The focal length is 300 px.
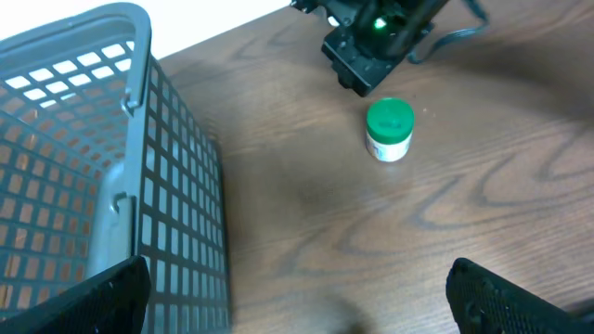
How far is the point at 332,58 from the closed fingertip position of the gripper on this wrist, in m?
0.23

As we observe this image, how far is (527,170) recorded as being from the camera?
438 millimetres

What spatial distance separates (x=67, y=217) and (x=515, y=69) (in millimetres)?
776

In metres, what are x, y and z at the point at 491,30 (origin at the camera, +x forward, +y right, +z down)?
(0.557, 0.359, -0.257)

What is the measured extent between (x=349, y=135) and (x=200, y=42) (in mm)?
449

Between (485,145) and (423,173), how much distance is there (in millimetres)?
107

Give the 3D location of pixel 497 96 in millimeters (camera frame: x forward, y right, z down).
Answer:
(497, 330, -118)

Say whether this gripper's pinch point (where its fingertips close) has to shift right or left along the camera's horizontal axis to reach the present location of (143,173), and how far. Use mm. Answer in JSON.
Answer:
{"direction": "left", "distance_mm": 128}

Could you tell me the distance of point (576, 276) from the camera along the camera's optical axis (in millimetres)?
373

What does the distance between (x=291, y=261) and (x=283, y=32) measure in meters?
0.49

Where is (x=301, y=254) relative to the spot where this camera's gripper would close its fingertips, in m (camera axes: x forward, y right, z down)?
(0.359, 0.004, 0.098)

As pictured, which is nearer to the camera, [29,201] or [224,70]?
[29,201]

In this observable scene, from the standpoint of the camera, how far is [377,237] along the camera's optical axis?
0.44 metres

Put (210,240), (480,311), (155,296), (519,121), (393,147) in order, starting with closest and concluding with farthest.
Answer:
(480,311) → (155,296) → (210,240) → (393,147) → (519,121)

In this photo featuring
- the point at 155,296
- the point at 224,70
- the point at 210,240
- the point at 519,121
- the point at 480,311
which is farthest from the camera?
the point at 224,70

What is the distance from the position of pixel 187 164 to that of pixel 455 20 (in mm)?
565

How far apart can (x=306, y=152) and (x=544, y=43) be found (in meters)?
0.46

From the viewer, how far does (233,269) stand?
1.529 ft

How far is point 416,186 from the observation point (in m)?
0.46

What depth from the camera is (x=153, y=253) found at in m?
0.25

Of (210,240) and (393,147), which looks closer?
(210,240)

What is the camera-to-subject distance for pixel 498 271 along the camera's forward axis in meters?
0.39

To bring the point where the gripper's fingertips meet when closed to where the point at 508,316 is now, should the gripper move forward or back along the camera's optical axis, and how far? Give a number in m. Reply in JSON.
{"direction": "back", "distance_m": 0.027}

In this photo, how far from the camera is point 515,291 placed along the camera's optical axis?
69 millimetres

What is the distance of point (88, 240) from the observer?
0.49m

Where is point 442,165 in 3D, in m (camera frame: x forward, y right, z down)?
(0.467, 0.222, -0.003)

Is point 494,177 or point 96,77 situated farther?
point 494,177
